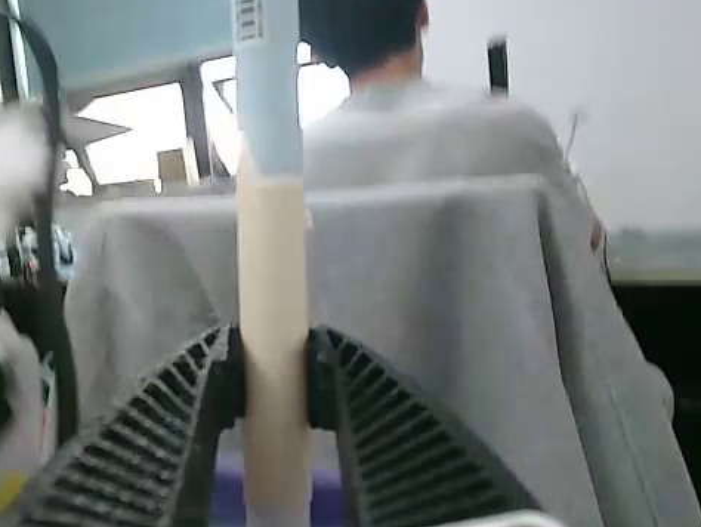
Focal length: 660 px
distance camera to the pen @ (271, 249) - 132 millimeters.
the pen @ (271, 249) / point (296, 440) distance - 39 millimeters.
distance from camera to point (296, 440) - 136 millimeters.
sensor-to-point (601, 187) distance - 1725 millimeters.
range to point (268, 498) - 137 millimeters.
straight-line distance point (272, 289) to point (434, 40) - 1874 millimeters.
